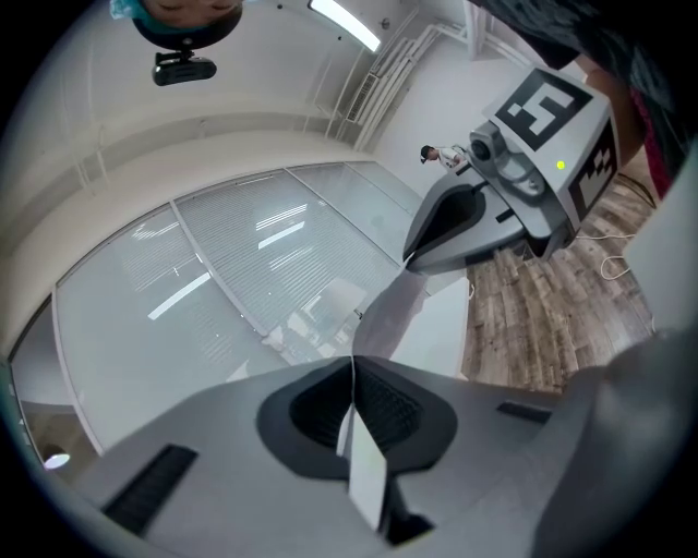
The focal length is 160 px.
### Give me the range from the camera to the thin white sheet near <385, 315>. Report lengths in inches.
5.3 inches.

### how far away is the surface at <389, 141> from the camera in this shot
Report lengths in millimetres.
2230 millimetres.

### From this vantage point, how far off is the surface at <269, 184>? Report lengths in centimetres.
111.8 centimetres.

